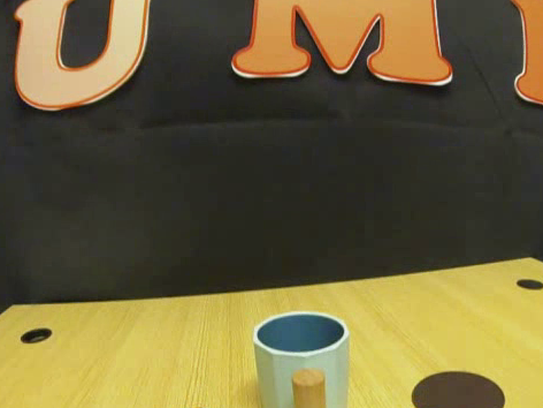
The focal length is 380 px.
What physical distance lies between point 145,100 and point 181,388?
485 millimetres

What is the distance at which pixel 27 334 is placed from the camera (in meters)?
0.489

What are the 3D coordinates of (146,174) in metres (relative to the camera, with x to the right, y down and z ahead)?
(-0.209, -0.060, 0.592)

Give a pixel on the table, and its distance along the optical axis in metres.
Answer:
[116,376], 0.385 metres

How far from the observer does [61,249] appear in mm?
614

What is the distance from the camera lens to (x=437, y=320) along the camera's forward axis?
0.459 metres

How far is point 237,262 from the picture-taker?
0.635m

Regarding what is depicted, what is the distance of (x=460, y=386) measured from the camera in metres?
0.303

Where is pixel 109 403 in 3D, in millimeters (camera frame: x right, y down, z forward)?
(-189, 243, 326)

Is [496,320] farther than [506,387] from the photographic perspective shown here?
Yes

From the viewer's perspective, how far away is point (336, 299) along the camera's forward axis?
1.866 ft

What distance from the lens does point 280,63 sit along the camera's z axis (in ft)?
1.818

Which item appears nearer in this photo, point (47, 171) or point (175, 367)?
point (175, 367)

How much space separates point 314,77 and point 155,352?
1.715ft

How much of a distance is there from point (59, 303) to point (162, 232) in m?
0.296

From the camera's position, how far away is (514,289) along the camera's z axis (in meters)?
0.525

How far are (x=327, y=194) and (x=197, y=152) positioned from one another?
0.228 metres
